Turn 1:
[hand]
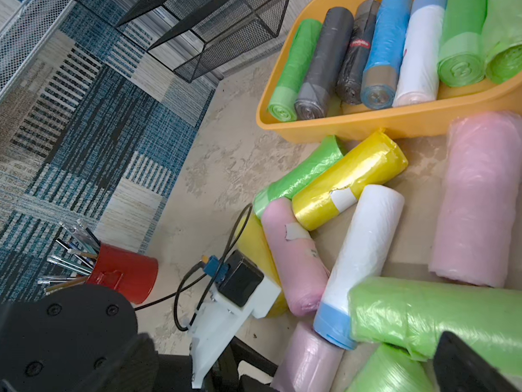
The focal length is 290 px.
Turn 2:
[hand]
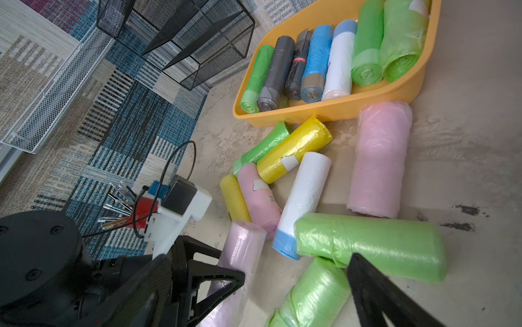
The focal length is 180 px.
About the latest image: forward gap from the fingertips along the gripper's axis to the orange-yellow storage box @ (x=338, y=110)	0.21 meters
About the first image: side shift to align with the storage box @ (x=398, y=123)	Right 0.11 meters
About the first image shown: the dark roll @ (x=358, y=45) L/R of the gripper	Right
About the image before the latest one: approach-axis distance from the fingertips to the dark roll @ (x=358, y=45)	0.37 meters
